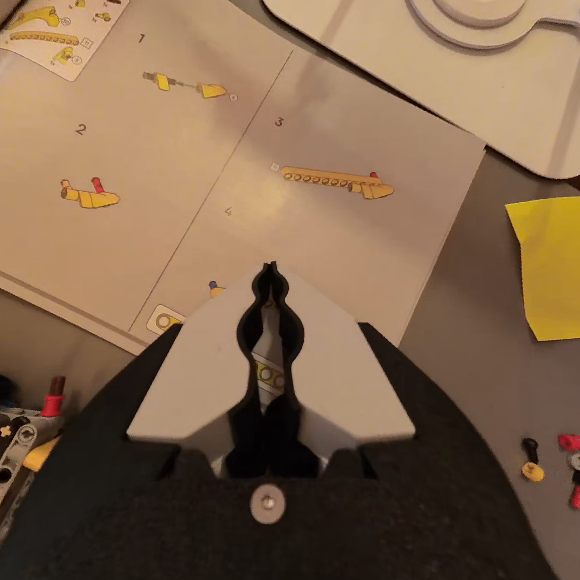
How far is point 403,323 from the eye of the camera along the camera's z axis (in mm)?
158

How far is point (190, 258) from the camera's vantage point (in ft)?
0.488

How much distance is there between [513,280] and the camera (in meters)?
0.171

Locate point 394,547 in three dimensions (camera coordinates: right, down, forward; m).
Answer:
(0.015, 0.039, 0.045)

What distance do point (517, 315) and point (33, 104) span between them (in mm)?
272

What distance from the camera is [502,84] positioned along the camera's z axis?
18.7 cm

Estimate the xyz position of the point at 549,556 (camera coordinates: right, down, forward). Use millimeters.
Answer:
(125, 130, 148)

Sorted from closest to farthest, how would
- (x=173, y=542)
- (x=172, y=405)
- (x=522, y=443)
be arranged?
(x=173, y=542) → (x=172, y=405) → (x=522, y=443)

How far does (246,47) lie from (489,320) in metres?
0.201

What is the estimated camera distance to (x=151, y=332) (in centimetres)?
14.1

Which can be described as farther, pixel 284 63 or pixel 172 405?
pixel 284 63

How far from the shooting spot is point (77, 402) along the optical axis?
0.133m

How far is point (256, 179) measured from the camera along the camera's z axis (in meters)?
0.160

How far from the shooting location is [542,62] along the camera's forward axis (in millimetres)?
193

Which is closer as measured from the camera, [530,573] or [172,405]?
[530,573]

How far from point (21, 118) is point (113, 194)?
57mm

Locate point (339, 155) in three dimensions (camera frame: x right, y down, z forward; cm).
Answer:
(2.6, -7.4, 16.9)

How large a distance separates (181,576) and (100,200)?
15.7 centimetres

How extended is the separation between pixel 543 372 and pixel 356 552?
0.564 ft

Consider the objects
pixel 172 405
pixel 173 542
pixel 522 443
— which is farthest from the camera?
pixel 522 443

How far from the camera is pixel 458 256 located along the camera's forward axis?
170mm

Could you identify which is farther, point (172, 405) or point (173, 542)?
point (172, 405)

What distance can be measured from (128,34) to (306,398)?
0.201m
